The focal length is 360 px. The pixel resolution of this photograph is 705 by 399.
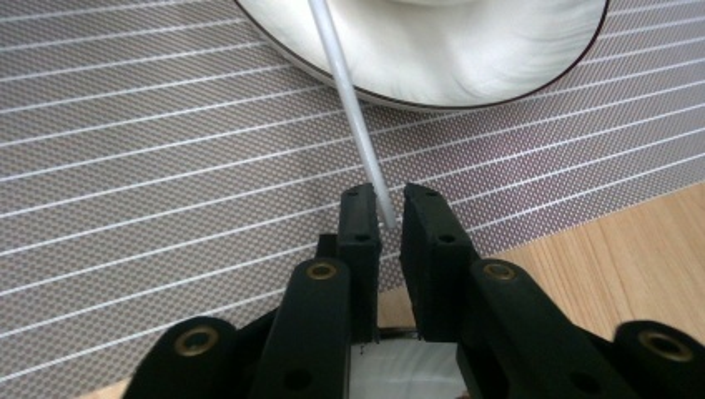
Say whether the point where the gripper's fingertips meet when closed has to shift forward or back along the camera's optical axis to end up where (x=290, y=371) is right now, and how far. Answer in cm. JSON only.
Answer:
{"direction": "back", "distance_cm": 6.6}

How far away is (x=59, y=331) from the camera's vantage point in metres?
0.11

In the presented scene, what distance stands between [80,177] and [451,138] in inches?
5.70

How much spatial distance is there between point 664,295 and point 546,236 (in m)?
0.06

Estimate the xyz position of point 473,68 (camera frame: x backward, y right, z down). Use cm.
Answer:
(-15.9, 5.4, -5.8)

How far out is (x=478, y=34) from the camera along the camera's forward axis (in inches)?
6.57

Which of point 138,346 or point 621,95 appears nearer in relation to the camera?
point 138,346

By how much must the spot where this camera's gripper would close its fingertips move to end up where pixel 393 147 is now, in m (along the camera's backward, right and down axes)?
(-0.040, 0.009, -0.028)

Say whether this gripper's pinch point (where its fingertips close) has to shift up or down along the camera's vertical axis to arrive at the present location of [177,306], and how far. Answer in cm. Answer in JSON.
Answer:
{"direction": "down", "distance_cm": 3.0}

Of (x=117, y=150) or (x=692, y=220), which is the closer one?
(x=117, y=150)

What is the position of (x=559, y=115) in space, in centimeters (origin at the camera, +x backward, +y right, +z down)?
(-17.4, 10.1, -4.0)

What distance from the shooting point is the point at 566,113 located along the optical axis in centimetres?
17.5

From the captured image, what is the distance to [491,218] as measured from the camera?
15.3cm

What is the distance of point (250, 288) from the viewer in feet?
0.42

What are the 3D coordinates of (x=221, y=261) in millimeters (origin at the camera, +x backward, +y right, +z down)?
(-129, -46, 22)

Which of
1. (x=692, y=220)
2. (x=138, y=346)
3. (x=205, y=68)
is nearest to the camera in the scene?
(x=138, y=346)

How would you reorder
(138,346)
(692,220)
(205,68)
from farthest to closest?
(692,220) > (205,68) > (138,346)

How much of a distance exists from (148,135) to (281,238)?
0.208 feet

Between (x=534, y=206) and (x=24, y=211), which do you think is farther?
(x=534, y=206)

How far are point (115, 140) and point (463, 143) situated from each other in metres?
0.14

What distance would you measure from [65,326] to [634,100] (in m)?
0.27

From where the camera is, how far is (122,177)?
130 mm

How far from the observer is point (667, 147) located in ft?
0.60

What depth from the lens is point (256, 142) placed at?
0.14 metres

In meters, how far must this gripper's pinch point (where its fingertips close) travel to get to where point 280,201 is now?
0.04

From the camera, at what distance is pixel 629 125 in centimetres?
18.1
